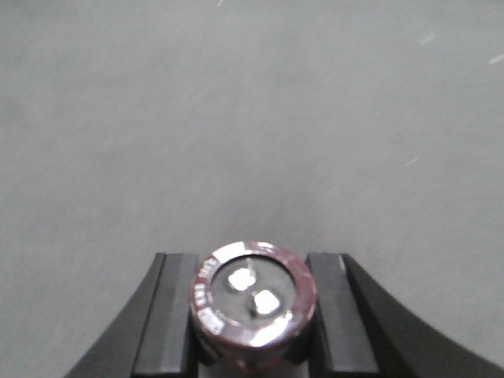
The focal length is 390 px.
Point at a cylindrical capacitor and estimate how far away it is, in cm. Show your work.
Position in the image: (254, 291)
Edges: (194, 279), (307, 325)
Size in the image = √((307 − 194)² + (325 − 279)²) = 122 px
Real size ≈ 2.8 cm
Depth = focal length × real size ÷ size in the image = 390 × 2.8 ÷ 122 = 9.0 cm
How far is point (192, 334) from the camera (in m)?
0.09
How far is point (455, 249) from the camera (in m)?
0.37
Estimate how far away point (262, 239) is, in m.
0.36
